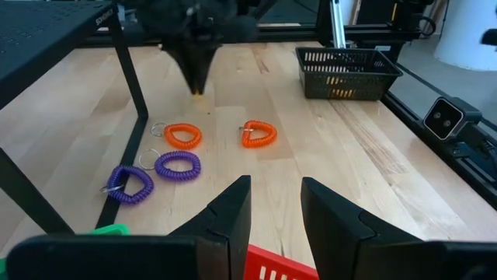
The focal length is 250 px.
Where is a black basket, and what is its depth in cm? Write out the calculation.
Position in the image: (354, 74)
Edges: (300, 72), (401, 75)
Size in the image = √((401 - 300)² + (75 - 72)²) = 101 px
Actual size ≈ 15.2 cm
Distance = focal length × actual size / size in the image = 250 × 15.2 / 101 = 37.6 cm
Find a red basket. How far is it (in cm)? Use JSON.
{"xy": [266, 264], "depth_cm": 15.6}
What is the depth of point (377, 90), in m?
0.405
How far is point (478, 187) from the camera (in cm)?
27.8
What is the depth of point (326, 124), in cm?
36.7
